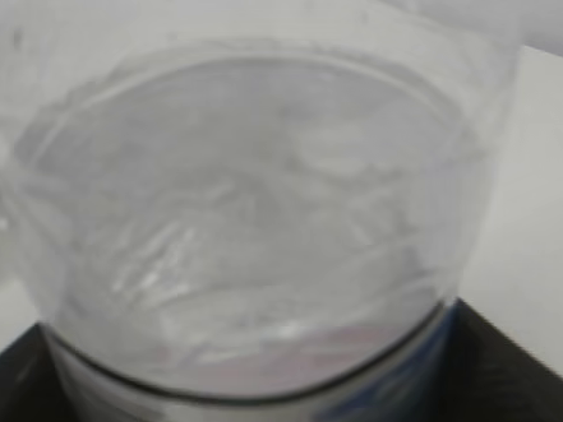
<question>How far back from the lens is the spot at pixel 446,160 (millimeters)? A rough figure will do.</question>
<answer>317mm</answer>
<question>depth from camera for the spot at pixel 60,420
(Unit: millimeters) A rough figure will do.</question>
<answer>95mm</answer>
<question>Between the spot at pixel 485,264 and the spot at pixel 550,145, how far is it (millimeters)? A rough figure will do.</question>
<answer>101mm</answer>
